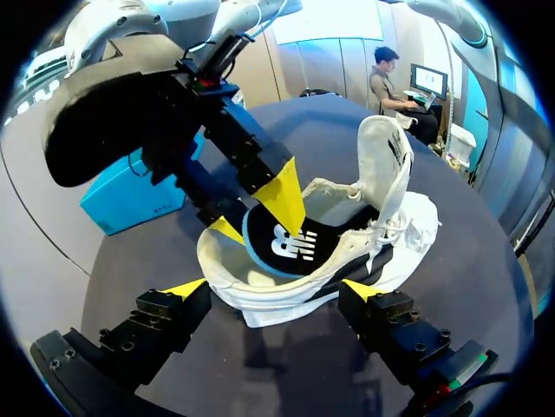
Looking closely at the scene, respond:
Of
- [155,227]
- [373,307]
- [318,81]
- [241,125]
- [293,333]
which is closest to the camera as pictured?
[373,307]

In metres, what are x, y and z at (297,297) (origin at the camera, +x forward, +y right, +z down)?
(0.135, 0.017, 0.067)

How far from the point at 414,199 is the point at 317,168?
213mm

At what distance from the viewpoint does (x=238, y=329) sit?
18.3cm

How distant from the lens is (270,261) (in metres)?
0.120

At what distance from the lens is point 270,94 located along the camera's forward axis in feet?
6.141

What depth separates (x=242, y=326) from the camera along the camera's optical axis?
0.186 meters

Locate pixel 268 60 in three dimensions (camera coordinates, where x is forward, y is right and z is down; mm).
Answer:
(1560, -85, -1738)

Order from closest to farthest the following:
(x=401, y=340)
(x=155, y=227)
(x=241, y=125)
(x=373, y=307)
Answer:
(x=401, y=340)
(x=373, y=307)
(x=241, y=125)
(x=155, y=227)

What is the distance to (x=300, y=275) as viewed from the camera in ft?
0.423

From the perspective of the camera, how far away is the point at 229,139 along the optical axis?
9.2 centimetres

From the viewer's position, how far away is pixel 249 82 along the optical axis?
1760 mm

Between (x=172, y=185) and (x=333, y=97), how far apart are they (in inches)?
32.04

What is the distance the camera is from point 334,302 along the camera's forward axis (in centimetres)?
18.5

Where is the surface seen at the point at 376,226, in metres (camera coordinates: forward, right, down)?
(0.116, 0.072, 0.009)

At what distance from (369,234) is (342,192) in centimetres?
5.1

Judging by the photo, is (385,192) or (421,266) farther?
(421,266)

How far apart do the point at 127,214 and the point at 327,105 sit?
2.612ft

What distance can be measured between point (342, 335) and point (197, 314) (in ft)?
0.518

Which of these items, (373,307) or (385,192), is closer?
(373,307)

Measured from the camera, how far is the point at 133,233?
347 millimetres

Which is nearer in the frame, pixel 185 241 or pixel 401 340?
pixel 401 340

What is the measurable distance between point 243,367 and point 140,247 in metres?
0.314
